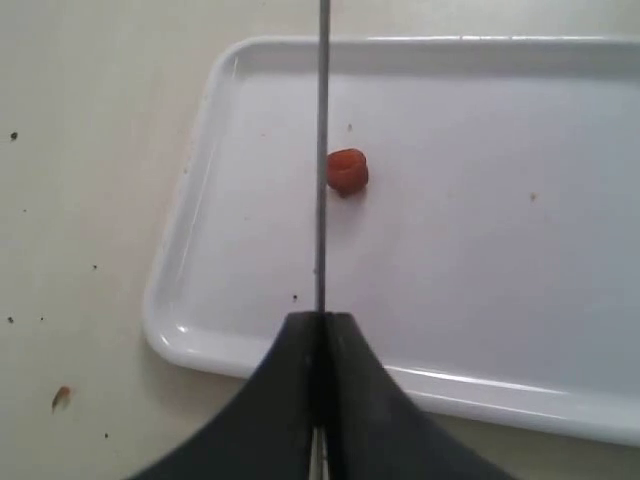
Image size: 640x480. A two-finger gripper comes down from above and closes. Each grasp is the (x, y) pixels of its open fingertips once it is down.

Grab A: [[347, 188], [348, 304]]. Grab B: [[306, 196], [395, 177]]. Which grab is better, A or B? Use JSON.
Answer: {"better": "B", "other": "finger_hits_object"}

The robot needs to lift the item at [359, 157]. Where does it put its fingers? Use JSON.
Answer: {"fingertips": [[308, 184], [390, 170]]}

